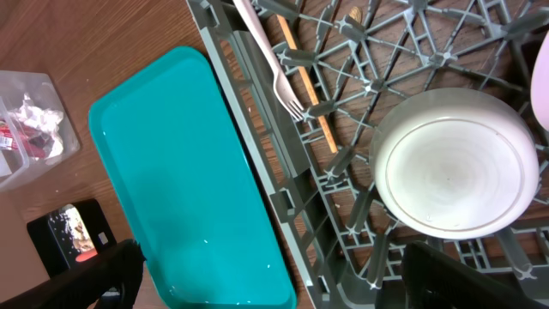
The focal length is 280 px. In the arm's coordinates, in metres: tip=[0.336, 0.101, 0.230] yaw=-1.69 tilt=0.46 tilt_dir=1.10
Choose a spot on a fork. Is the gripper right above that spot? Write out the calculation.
Fork: at (285, 93)
Going straight down, the gripper lands at: (366, 132)
Offset right in the image ≈ -0.086 m
Offset up in the image ≈ 0.039 m
Image right, in the arm's axes = (cos(yaw), sin(yaw)) = (cos(-1.69), sin(-1.69)) = (-0.119, -0.993)
Image up, in the arm's axes = (-sin(yaw), cos(yaw)) = (0.993, -0.119)
Move = offset right × image right + offset up × image up = -0.086 × (-0.119, -0.993) + 0.039 × (0.993, -0.119) = (0.049, 0.081) m
Target = tip + move = (0.336, 0.101) + (0.049, 0.081) = (0.385, 0.182) m
Distance to move = √(0.049² + 0.081²) = 0.095 m
Lined up (within 0.02 m)? 0.095 ≥ 0.02, so no
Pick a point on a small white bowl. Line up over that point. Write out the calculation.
Small white bowl: at (455, 164)
Going straight down, the gripper lands at: (366, 132)
Offset right in the image ≈ 0.069 m
Offset up in the image ≈ 0.001 m
Image right, in the arm's axes = (cos(yaw), sin(yaw)) = (cos(-1.69), sin(-1.69)) = (-0.119, -0.993)
Image up, in the arm's axes = (-sin(yaw), cos(yaw)) = (0.993, -0.119)
Move = offset right × image right + offset up × image up = 0.069 × (-0.119, -0.993) + 0.001 × (0.993, -0.119) = (-0.007, -0.069) m
Target = tip + move = (0.336, 0.101) + (-0.007, -0.069) = (0.329, 0.032) m
Distance to move = √((-0.007)² + (-0.069)²) = 0.069 m
Lined up before the move (within 0.02 m)? 0.069 ≥ 0.02, so no
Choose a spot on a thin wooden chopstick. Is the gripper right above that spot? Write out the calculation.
Thin wooden chopstick: at (290, 39)
Going straight down, the gripper lands at: (366, 132)
Offset right in the image ≈ -0.080 m
Offset up in the image ≈ 0.093 m
Image right, in the arm's axes = (cos(yaw), sin(yaw)) = (cos(-1.69), sin(-1.69)) = (-0.119, -0.993)
Image up, in the arm's axes = (-sin(yaw), cos(yaw)) = (0.993, -0.119)
Move = offset right × image right + offset up × image up = -0.080 × (-0.119, -0.993) + 0.093 × (0.993, -0.119) = (0.102, 0.068) m
Target = tip + move = (0.336, 0.101) + (0.102, 0.068) = (0.438, 0.169) m
Distance to move = √(0.102² + 0.068²) = 0.123 m
Lined up (within 0.02 m)? 0.123 ≥ 0.02, so no
